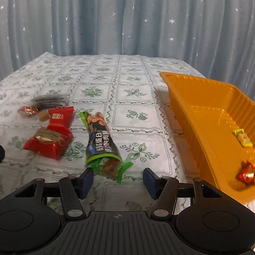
**Question:** What distance is the starry blue curtain seen at (118, 27) from the camera at?
**Answer:** 610 mm.

**Question:** Estimate the true distance between the starry blue curtain seen at (118, 27) and the yellow-green candy seen at (243, 137).
**Answer:** Best guess: 695 mm.

**Question:** Compute the depth of the green-and-black snack bar seen at (100, 142) in camera coordinates.
**Answer:** The green-and-black snack bar seen at (100, 142) sits about 189 mm away.

**Question:** How far from the camera would you say the yellow-green candy seen at (243, 137) is?
**Answer:** The camera is 220 mm from the yellow-green candy seen at (243, 137).

**Question:** From the camera, how far is point (132, 201)?
**Answer:** It's 144 mm away.

